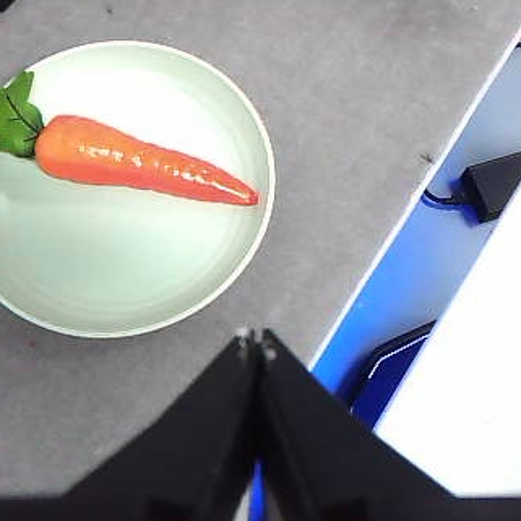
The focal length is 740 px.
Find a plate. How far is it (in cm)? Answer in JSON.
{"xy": [83, 260], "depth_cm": 46.5}
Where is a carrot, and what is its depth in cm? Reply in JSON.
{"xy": [75, 148], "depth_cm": 45.7}
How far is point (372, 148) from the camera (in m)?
0.495
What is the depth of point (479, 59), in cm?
52.0
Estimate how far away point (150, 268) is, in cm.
46.3
